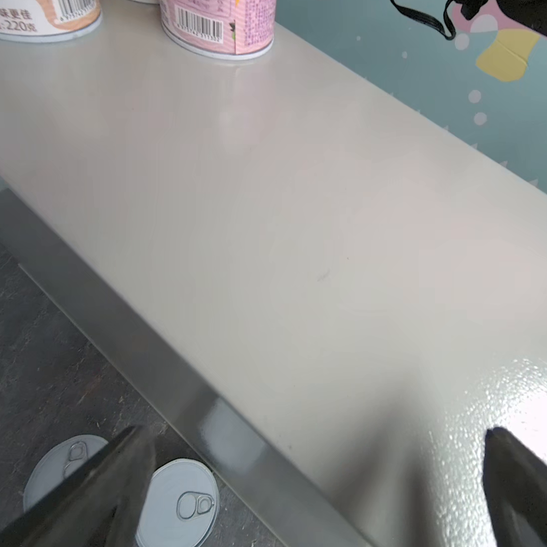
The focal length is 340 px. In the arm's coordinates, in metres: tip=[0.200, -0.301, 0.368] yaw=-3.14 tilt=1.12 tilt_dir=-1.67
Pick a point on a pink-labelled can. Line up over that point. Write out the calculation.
Pink-labelled can: at (219, 4)
Spot straight below the gripper: (303, 456)
Gap right in the picture ≈ -0.059 m
Gap up in the picture ≈ 0.207 m
Picture right, in the arm's axes = (cos(yaw), sin(yaw)) = (cos(-3.14), sin(-3.14)) = (-1.000, -0.002)
Picture up, in the arm's axes = (-sin(yaw), cos(yaw)) = (0.002, -1.000)
Move = gap right * picture right + gap up * picture up = -0.059 * (-1.000, -0.002) + 0.207 * (0.002, -1.000) = (0.059, -0.207) m
New position = tip + move = (0.200, -0.301) + (0.059, -0.207) = (0.259, -0.508) m
Length of the move = sqrt(0.059^2 + (-0.207)^2) = 0.215 m
Already lined up (within 0.02 m)? 0.215 >= 0.02, so no
